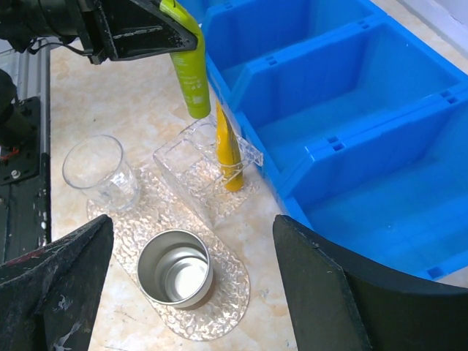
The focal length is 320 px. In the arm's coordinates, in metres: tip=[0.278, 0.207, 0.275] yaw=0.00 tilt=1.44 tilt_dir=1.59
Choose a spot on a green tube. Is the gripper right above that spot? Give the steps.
Green tube: at (189, 60)
Where the gripper would land: (231, 315)
Error right in the image ~ -0.020 m
Error up in the image ~ 0.205 m
Image right, in the arm's axes = (cos(yaw), sin(yaw)) = (cos(0.00), sin(0.00)) = (1.000, 0.000)
Image up, in the arm's axes = (-sin(yaw), cos(yaw)) = (0.000, 1.000)
Move = error right * image right + error up * image up = -0.020 * (1.000, 0.000) + 0.205 * (0.000, 1.000) = (-0.020, 0.205) m
New position = tip + move = (0.278, 0.207) + (-0.020, 0.205) = (0.258, 0.412) m
Length of the move = sqrt((-0.020)**2 + 0.205**2) = 0.206 m
Lined up (within 0.02 m)? 0.206 >= 0.02, so no
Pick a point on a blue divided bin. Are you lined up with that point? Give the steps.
Blue divided bin: at (404, 195)
Where the gripper would land: (231, 315)
Error right in the image ~ 0.228 m
Error up in the image ~ 0.134 m
Image right, in the arm's axes = (cos(yaw), sin(yaw)) = (cos(0.00), sin(0.00)) = (1.000, 0.000)
Image up, in the arm's axes = (-sin(yaw), cos(yaw)) = (0.000, 1.000)
Move = error right * image right + error up * image up = 0.228 * (1.000, 0.000) + 0.134 * (0.000, 1.000) = (0.228, 0.134) m
New position = tip + move = (0.278, 0.207) + (0.228, 0.134) = (0.506, 0.341) m
Length of the move = sqrt(0.228**2 + 0.134**2) = 0.264 m
Lined up (within 0.02 m)? 0.264 >= 0.02, so no
